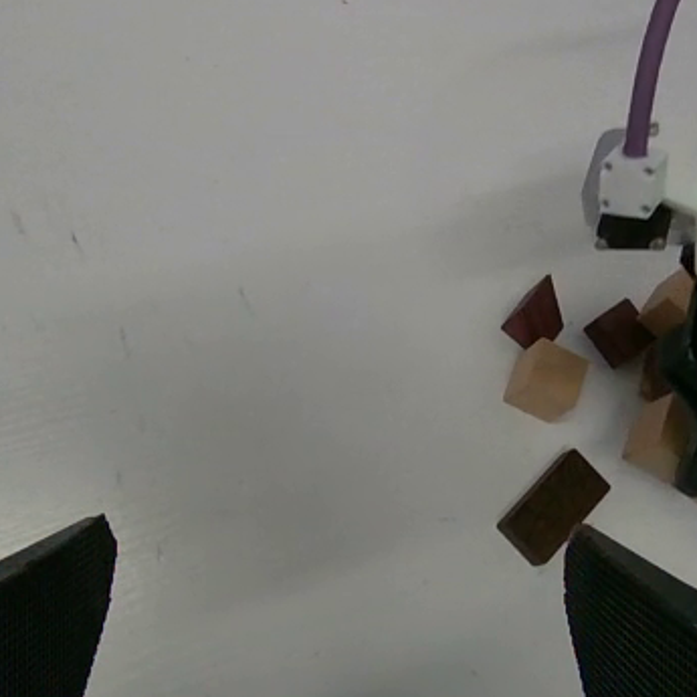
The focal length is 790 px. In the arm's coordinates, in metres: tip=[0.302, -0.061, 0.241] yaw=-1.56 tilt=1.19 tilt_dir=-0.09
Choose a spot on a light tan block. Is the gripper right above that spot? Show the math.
Light tan block: at (544, 384)
Going straight down, the gripper lands at: (229, 621)
Error right in the picture ≈ 0.151 m
Error up in the picture ≈ 0.121 m
Picture right, in the arm's axes = (cos(yaw), sin(yaw)) = (cos(-1.56), sin(-1.56)) = (0.011, -1.000)
Picture up, in the arm's axes = (-sin(yaw), cos(yaw)) = (1.000, 0.011)
Move = error right × picture right + error up × picture up = 0.151 × (0.011, -1.000) + 0.121 × (1.000, 0.011) = (0.123, -0.150) m
Goal = tip + move = (0.302, -0.061) + (0.123, -0.150) = (0.425, -0.211) m
Length of the move = √(0.123² + (-0.150)²) = 0.194 m
Lined up (within 0.02 m)? 0.194 ≥ 0.02, so no
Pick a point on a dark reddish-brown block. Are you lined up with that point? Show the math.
Dark reddish-brown block: at (536, 316)
Going straight down, the gripper lands at: (229, 621)
Error right in the picture ≈ 0.154 m
Error up in the picture ≈ 0.165 m
Picture right, in the arm's axes = (cos(yaw), sin(yaw)) = (cos(-1.56), sin(-1.56)) = (0.011, -1.000)
Picture up, in the arm's axes = (-sin(yaw), cos(yaw)) = (1.000, 0.011)
Move = error right × picture right + error up × picture up = 0.154 × (0.011, -1.000) + 0.165 × (1.000, 0.011) = (0.167, -0.152) m
Goal = tip + move = (0.302, -0.061) + (0.167, -0.152) = (0.469, -0.213) m
Length of the move = √(0.167² + (-0.152)²) = 0.226 m
Lined up (within 0.02 m)? 0.226 ≥ 0.02, so no
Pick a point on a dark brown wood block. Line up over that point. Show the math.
Dark brown wood block: at (540, 522)
Going straight down, the gripper lands at: (229, 621)
Error right in the picture ≈ 0.154 m
Error up in the picture ≈ 0.053 m
Picture right, in the arm's axes = (cos(yaw), sin(yaw)) = (cos(-1.56), sin(-1.56)) = (0.011, -1.000)
Picture up, in the arm's axes = (-sin(yaw), cos(yaw)) = (1.000, 0.011)
Move = error right × picture right + error up × picture up = 0.154 × (0.011, -1.000) + 0.053 × (1.000, 0.011) = (0.055, -0.153) m
Goal = tip + move = (0.302, -0.061) + (0.055, -0.153) = (0.357, -0.214) m
Length of the move = √(0.055² + (-0.153)²) = 0.163 m
Already lined up (within 0.02 m)? 0.163 ≥ 0.02, so no
